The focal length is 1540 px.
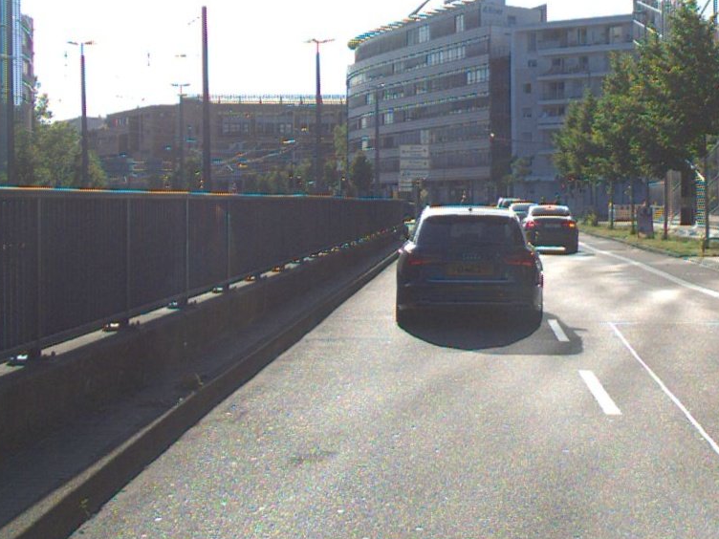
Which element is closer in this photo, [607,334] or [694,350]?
[694,350]

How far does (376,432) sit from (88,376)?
73.2 inches

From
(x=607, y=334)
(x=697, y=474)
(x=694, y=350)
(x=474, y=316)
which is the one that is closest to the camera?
(x=697, y=474)

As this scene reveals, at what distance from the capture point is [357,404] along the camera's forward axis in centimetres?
1148

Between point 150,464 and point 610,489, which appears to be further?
point 150,464

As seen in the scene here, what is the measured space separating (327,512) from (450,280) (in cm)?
1066

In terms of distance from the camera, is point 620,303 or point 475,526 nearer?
point 475,526

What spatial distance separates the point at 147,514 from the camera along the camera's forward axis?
24.7 feet

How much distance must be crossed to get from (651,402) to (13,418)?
515 centimetres

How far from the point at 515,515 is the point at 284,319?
9.91 meters

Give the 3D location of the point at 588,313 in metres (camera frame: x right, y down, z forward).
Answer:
(2.99, 0.55, 20.06)

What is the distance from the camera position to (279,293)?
19638mm

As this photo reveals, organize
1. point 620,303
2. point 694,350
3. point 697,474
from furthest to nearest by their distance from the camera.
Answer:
point 620,303
point 694,350
point 697,474

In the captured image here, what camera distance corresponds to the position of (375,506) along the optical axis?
25.6 feet

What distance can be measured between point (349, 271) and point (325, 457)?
752 inches

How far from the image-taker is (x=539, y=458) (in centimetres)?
903

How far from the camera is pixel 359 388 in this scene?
12.3m

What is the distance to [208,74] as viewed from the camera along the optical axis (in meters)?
65.8

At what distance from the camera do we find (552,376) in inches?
522

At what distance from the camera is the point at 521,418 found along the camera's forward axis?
10.8 m

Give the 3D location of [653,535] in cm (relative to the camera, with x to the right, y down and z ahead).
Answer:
(136, 117, 711)

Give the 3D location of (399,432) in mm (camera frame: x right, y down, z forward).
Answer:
(258, 998, 10004)

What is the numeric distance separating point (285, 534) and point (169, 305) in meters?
6.90
